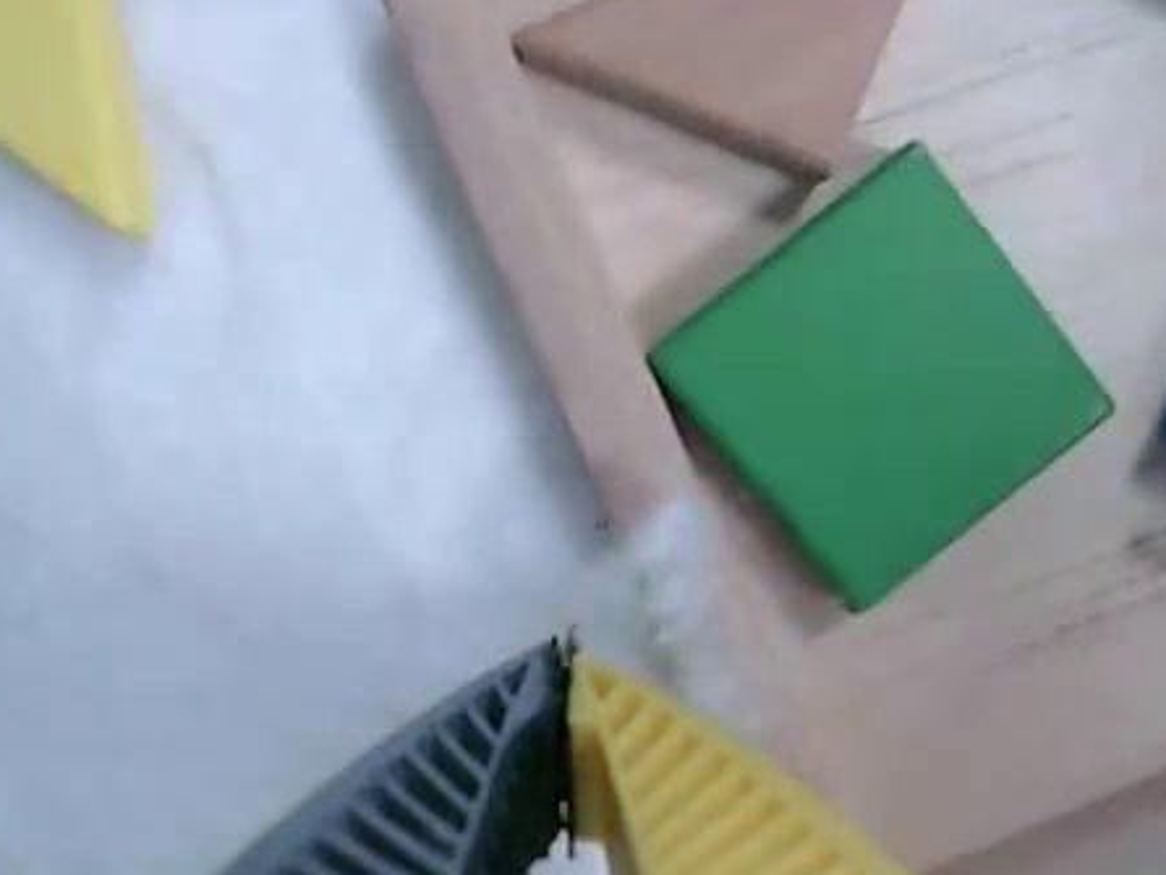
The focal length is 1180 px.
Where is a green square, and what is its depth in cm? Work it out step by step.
Location: (884, 369)
Edge pixels: (736, 481), (1012, 265)
Span in the image = sqrt((1012 - 736)^2 + (481 - 265)^2) = 350 px
True span ≈ 3.6 cm
Distance = focal length * true span / span in the image = 1180 * 3.6 / 350 = 12.1 cm
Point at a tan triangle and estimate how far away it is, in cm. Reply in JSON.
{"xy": [754, 35], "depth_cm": 12.2}
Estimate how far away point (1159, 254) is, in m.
0.130
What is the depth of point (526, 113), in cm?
12.1
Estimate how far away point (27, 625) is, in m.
0.131
